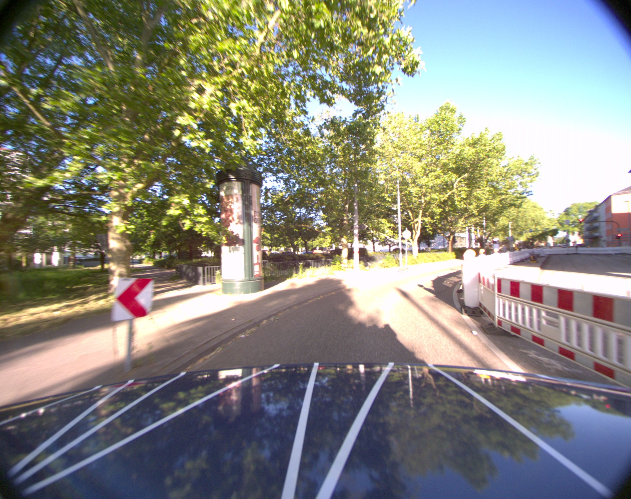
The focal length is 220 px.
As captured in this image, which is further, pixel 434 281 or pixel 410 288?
pixel 434 281

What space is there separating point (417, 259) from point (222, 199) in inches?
794

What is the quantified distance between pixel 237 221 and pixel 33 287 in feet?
40.3

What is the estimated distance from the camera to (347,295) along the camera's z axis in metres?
8.58

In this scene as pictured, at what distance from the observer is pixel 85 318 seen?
540 cm

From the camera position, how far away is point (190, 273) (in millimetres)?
11745

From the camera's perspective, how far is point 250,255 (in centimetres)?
784

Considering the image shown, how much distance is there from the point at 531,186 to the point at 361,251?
2166 cm

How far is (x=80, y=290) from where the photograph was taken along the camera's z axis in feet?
33.3

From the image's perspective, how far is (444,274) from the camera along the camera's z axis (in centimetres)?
1484

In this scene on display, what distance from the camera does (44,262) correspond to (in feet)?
110

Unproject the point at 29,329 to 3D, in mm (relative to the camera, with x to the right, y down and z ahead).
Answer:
(-6134, 1645, 4726)

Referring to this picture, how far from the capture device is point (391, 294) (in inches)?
341

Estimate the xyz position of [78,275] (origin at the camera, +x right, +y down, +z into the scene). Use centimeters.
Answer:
(-1758, 174, 1635)

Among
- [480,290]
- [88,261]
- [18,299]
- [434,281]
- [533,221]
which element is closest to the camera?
[480,290]

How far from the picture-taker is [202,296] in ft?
27.5

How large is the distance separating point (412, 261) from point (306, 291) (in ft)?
53.4

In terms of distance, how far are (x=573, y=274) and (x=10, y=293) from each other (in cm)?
2996

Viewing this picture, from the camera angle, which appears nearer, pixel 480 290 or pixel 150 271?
pixel 480 290

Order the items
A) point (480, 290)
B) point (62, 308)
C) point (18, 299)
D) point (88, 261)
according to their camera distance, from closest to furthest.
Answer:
point (480, 290) → point (62, 308) → point (18, 299) → point (88, 261)

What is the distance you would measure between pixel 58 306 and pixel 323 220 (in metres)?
10.8

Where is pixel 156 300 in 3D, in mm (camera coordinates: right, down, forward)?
(-5800, 1732, 8013)

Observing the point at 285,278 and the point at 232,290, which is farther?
the point at 285,278
